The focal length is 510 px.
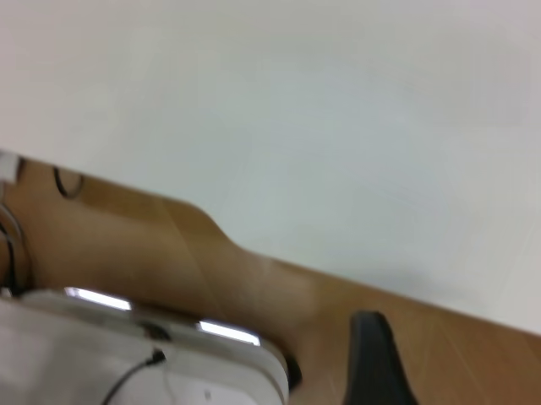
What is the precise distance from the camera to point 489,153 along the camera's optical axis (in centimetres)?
42.1

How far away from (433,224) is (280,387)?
364 millimetres

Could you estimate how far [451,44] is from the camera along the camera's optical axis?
0.430 m

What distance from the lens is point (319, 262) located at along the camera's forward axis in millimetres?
422

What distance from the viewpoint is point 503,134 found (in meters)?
0.422

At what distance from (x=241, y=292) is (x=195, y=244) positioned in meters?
0.131

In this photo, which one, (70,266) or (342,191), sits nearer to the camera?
(342,191)

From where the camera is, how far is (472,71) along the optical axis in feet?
1.402

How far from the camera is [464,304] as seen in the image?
16.20 inches

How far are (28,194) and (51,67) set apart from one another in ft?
2.287

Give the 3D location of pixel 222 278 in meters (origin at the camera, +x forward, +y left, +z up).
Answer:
(1.007, 0.085, -0.140)

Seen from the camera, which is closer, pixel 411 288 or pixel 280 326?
pixel 411 288

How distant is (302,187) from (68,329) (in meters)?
0.423

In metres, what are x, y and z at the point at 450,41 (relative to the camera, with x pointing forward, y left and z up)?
(0.430, -0.153, 0.137)

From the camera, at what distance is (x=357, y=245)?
42.1cm

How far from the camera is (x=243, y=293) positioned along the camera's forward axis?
3.283 ft

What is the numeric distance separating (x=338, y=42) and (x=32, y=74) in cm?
26.5

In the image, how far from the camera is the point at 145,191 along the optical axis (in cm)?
43.8

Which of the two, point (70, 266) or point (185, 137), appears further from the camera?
point (70, 266)

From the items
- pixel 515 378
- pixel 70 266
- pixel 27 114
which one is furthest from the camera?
pixel 70 266

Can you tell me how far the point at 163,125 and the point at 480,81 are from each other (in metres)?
0.266

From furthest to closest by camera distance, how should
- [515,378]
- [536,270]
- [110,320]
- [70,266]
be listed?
[70,266]
[515,378]
[110,320]
[536,270]

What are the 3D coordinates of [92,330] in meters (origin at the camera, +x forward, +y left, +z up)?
(0.681, 0.228, -0.163)
